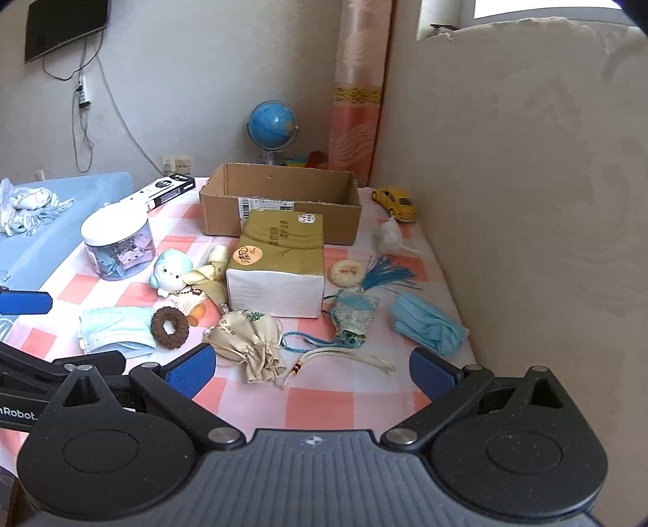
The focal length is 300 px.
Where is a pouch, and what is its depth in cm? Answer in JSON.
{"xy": [247, 337], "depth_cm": 25.4}
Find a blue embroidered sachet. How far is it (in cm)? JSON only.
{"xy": [352, 314], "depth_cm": 29.2}
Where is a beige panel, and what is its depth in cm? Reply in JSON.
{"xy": [527, 203], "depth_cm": 23.2}
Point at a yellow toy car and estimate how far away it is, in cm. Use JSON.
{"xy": [395, 203], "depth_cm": 51.0}
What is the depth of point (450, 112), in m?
0.391
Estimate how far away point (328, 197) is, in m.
0.516
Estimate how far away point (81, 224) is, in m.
0.689
